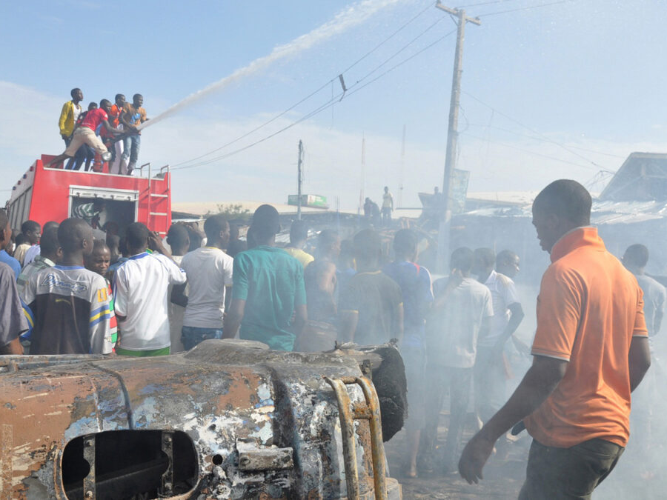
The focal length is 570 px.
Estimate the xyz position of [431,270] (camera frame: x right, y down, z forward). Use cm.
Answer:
(307, 62, 1765)

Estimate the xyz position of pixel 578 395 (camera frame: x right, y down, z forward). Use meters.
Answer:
(1.08, 0.64, 2.47)

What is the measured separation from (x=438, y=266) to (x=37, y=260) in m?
13.8

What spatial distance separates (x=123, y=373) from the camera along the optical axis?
1834mm

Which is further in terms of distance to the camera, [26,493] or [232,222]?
[232,222]

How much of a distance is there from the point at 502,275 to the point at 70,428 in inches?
202

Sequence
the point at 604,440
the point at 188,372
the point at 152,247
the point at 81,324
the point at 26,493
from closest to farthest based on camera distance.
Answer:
the point at 26,493, the point at 188,372, the point at 604,440, the point at 81,324, the point at 152,247

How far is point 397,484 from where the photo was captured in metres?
2.04

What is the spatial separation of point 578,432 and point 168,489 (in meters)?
1.73

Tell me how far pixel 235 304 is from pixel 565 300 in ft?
8.55

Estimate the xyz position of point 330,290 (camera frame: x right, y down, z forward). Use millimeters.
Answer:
(-22, 386, 5395)

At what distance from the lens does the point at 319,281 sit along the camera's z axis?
17.7 feet

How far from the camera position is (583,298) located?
2.44 m

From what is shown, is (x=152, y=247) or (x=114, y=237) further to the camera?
(x=114, y=237)

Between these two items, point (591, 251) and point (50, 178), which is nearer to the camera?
point (591, 251)

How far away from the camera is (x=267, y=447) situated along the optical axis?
1.75 metres

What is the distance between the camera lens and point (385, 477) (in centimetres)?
186

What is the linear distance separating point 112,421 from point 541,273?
1749cm

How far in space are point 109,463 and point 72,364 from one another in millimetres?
488

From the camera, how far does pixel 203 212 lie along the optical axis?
140 feet

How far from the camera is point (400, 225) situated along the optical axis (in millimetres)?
21310

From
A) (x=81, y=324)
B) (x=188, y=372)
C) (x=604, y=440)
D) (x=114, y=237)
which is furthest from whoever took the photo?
(x=114, y=237)

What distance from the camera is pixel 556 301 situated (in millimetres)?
2418
